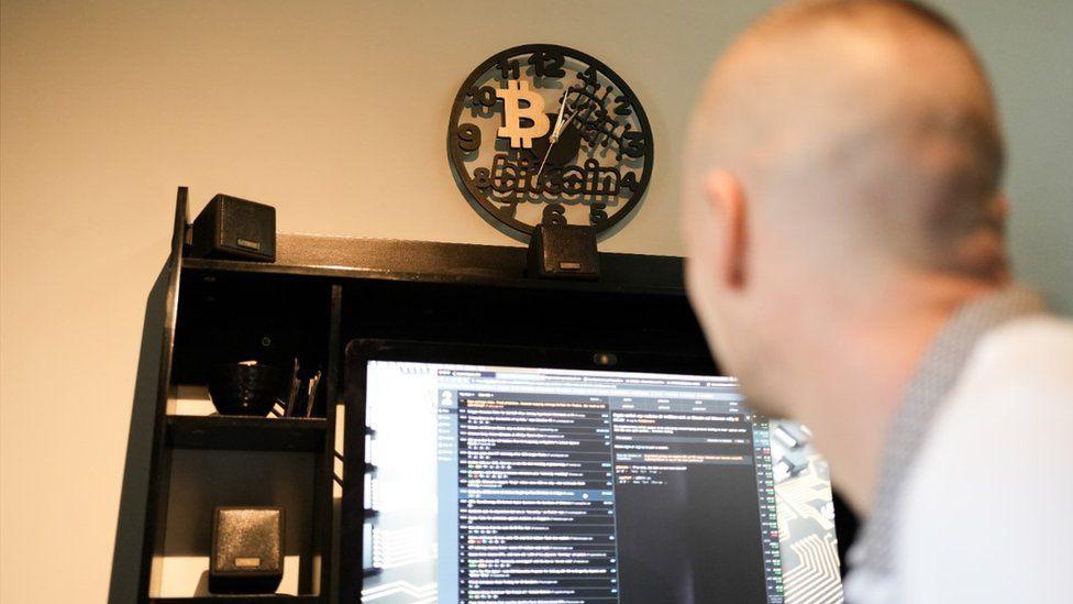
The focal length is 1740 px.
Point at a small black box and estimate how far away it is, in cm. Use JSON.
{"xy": [246, 550], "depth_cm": 209.3}
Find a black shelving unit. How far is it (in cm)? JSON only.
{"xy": [319, 338], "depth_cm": 228.3}
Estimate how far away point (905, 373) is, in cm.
123.4
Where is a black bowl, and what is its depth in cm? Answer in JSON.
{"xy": [245, 388], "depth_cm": 213.1}
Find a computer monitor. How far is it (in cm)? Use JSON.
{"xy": [582, 487], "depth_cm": 210.6}
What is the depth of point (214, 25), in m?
2.43
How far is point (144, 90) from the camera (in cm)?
237.6
